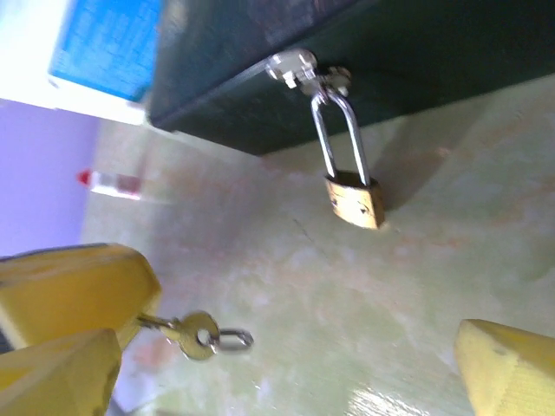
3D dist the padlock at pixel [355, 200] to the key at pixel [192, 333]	100 millimeters
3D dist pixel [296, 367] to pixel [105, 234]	414 millimeters
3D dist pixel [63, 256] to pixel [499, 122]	183 millimeters
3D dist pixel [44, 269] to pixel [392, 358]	152 millimeters
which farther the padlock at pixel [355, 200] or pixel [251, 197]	pixel [251, 197]
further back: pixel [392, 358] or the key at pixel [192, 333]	pixel [392, 358]
